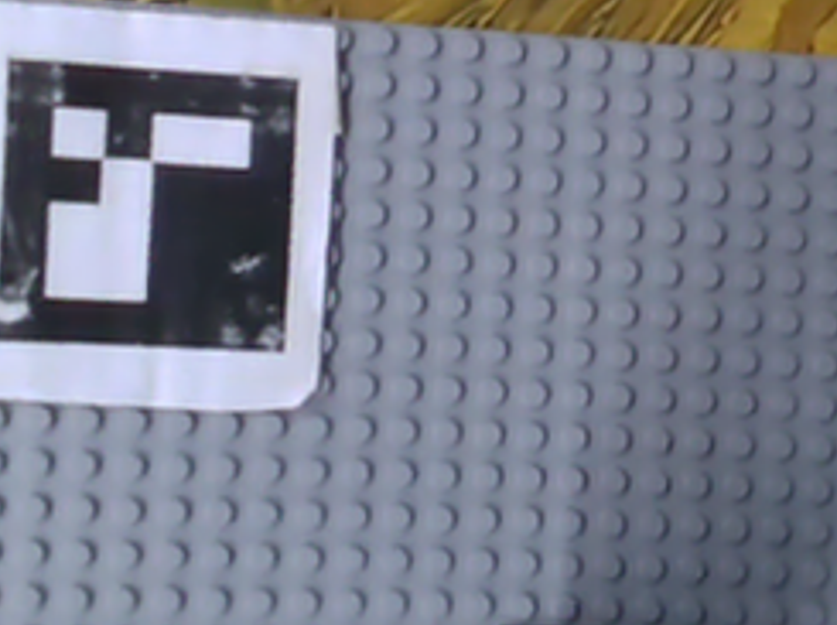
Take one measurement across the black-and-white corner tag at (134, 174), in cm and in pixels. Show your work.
Physical span ≈ 7.1 cm
Endpoints: (120, 406), (145, 7)
Span in pixels = √((145 - 120)² + (406 - 7)²) = 400 px
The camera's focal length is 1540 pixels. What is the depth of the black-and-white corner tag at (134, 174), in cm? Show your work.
Distance = focal length · physical span / span in pixels = 1540 · 7.1 / 400 = 27.3 cm
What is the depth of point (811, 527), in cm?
29.4
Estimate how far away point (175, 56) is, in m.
0.28
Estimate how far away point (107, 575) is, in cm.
27.7
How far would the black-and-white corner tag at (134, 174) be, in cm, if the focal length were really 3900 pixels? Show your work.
Distance = focal length · physical span / span in pixels = 3900 · 7.1 / 400 = 69.2 cm
